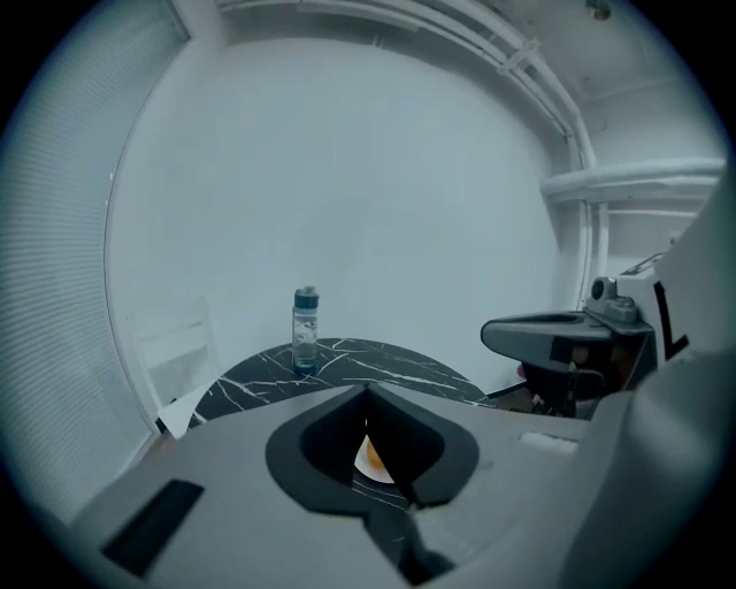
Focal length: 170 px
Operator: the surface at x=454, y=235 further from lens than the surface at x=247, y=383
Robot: yes
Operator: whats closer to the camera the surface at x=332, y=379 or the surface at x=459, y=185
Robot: the surface at x=332, y=379
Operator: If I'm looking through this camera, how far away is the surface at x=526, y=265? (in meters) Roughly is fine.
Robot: 1.11 m
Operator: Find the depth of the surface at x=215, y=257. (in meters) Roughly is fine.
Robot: 0.64 m
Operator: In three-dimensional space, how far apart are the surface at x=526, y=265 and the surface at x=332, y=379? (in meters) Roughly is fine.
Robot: 1.60 m
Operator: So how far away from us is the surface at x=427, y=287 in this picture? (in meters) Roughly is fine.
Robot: 0.92 m
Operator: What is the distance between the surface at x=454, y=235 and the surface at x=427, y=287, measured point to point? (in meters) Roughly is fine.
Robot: 0.35 m
